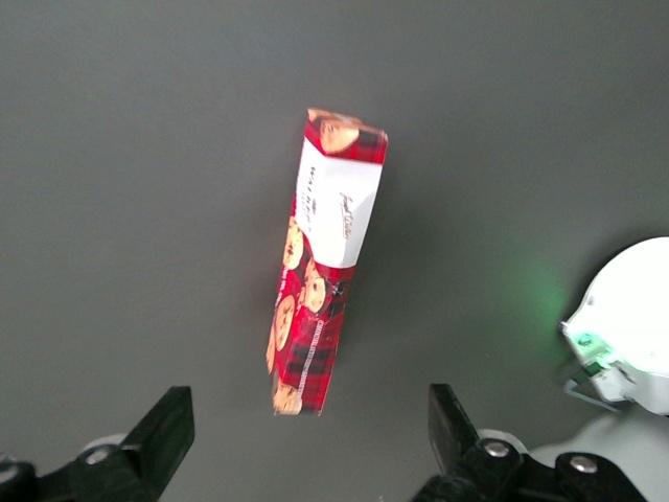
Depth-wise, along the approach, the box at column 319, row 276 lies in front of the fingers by 16.0 cm.
